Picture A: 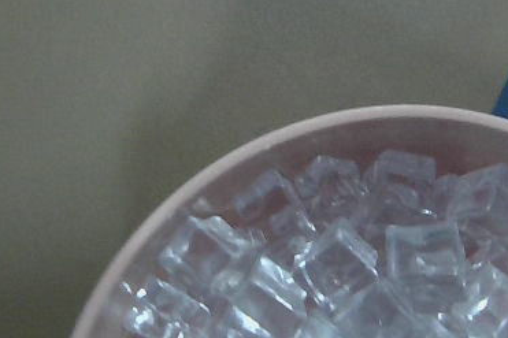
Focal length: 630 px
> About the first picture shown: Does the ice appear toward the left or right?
Right.
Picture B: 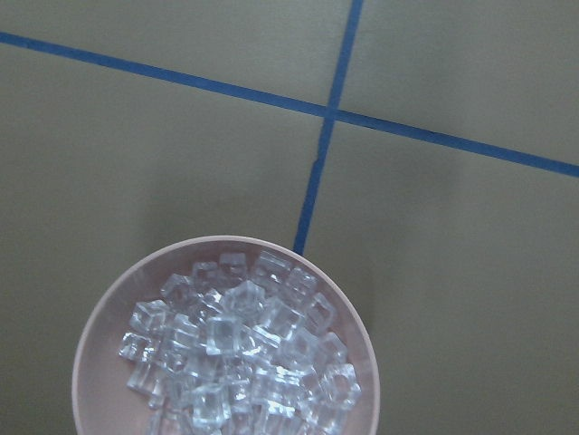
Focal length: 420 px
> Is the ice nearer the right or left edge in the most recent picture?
Left.
